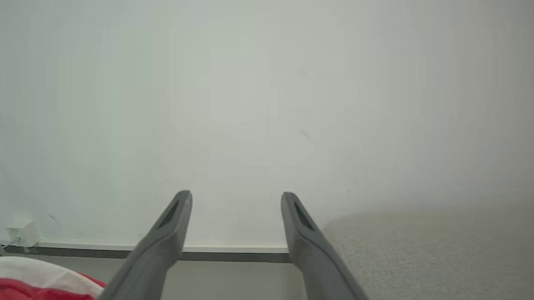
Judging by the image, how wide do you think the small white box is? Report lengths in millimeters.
98

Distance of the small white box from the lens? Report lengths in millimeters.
817

